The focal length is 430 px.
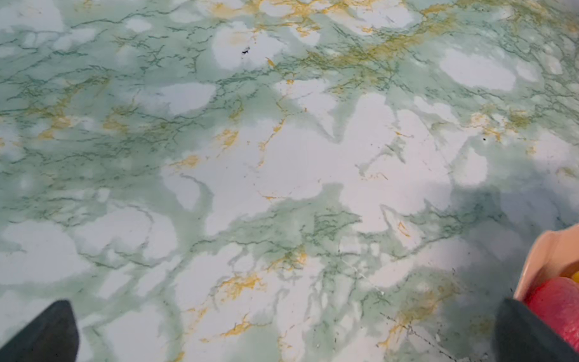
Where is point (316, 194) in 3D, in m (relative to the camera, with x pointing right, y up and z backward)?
(0.020, -0.006, -0.321)

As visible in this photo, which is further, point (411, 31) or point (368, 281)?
point (411, 31)

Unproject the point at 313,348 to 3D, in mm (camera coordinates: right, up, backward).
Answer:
(16, -94, -297)

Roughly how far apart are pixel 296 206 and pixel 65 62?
189 mm

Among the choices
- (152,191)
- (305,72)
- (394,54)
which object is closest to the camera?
(152,191)

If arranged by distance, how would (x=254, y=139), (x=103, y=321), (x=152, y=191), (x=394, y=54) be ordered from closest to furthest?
(x=103, y=321), (x=152, y=191), (x=254, y=139), (x=394, y=54)

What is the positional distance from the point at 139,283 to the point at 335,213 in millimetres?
138

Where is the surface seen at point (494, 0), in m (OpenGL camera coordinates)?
(0.222, 0.181, -0.437)

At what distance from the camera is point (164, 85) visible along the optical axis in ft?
1.002

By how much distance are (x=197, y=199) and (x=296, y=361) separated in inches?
4.37

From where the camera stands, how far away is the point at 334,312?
305 mm

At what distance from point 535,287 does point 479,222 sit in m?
0.063

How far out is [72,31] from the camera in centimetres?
29.3

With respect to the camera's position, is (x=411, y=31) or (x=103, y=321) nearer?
(x=103, y=321)

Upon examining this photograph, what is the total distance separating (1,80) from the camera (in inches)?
10.72

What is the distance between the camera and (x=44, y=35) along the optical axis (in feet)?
0.940

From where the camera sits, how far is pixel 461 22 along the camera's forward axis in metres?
0.414

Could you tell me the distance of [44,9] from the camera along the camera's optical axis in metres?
0.290

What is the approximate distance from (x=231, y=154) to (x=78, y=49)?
13.1 centimetres

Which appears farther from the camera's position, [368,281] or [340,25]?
[340,25]

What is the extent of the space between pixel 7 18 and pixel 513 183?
0.417 m

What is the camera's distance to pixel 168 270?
28.0 cm

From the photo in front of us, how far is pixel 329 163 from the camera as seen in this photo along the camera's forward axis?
330mm
